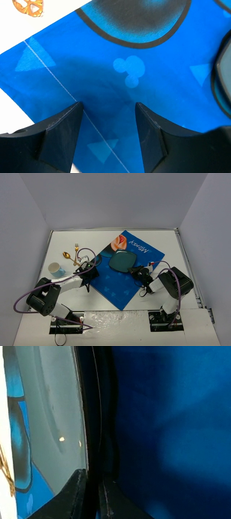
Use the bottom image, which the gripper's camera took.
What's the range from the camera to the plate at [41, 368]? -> 22.4 cm, roughly.
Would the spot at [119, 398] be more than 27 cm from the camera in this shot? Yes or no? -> no
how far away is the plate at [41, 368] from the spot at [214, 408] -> Best guess: 15.4 cm.
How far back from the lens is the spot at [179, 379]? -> About 11.9 cm.
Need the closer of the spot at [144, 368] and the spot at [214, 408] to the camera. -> Closer: the spot at [214, 408]
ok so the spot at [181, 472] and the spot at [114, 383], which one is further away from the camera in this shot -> The more distant is the spot at [114, 383].
